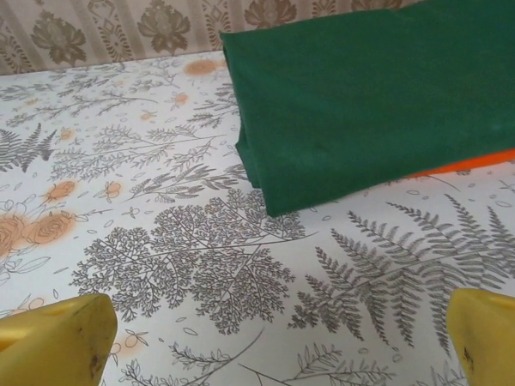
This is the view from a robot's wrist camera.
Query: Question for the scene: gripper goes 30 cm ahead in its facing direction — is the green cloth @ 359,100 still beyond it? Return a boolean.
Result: False
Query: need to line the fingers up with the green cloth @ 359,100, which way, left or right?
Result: right
